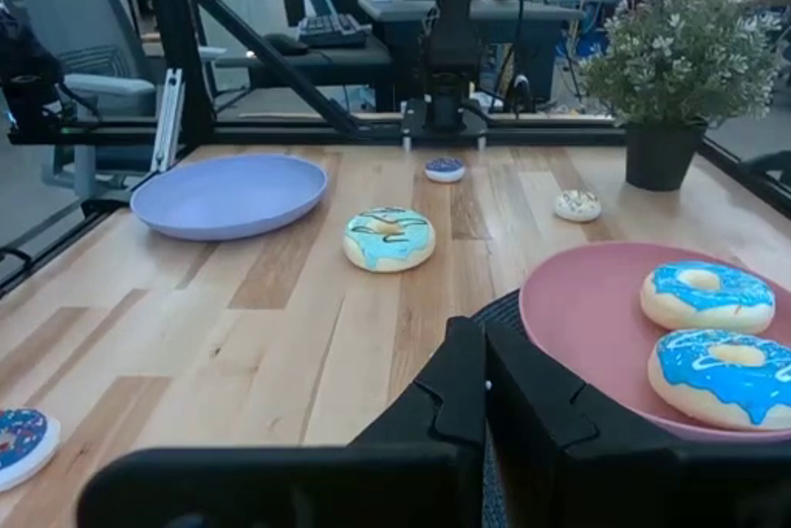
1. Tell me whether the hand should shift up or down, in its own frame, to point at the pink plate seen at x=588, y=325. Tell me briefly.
Move the gripper down.
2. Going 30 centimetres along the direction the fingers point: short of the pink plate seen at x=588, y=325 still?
No.
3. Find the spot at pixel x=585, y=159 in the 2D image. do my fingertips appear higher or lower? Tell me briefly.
The fingertips are lower in the 2D image.
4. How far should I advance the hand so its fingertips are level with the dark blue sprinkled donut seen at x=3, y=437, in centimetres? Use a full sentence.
Along the tool axis, the dark blue sprinkled donut seen at x=3, y=437 sits beyond the tool tip by 10.7 centimetres.
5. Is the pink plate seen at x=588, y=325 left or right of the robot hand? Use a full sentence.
Relative to the end effector, the pink plate seen at x=588, y=325 falls on the right.
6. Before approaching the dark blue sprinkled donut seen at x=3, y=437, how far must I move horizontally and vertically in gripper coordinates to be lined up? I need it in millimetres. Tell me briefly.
Shift 230 millimetres to the left and 122 millimetres down.
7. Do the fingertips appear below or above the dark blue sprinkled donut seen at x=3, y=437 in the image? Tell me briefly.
The fingertips appear above the dark blue sprinkled donut seen at x=3, y=437 in the image.
